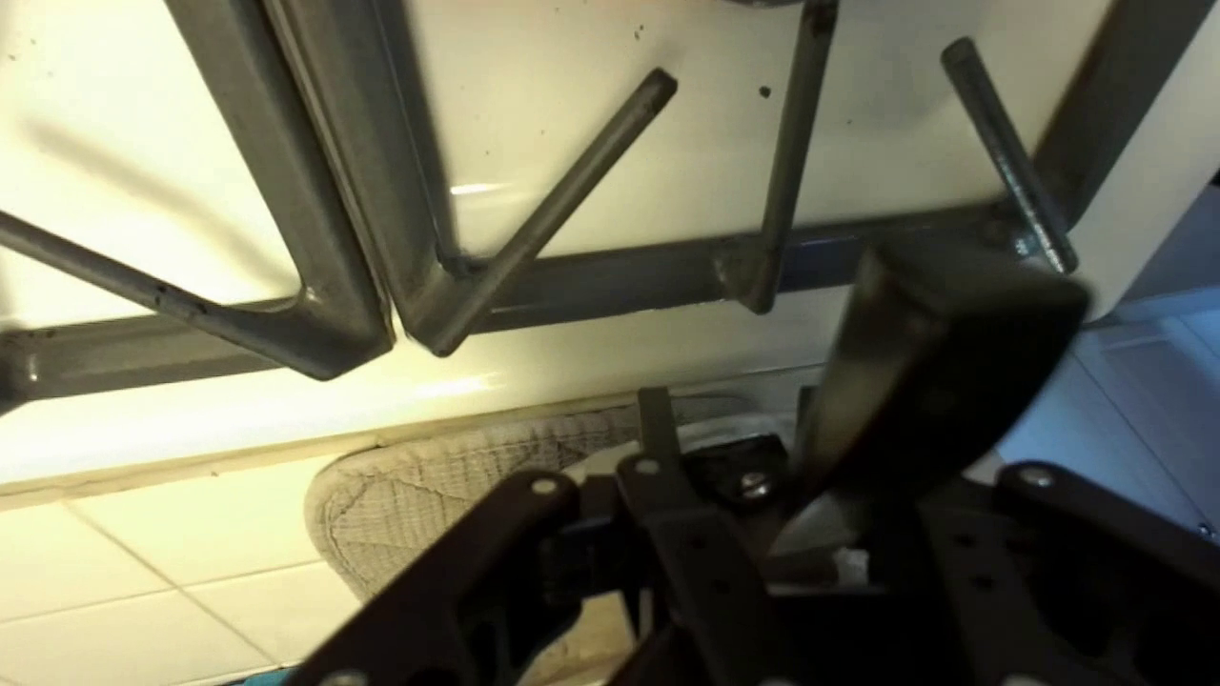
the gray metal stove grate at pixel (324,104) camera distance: 16.4 cm.
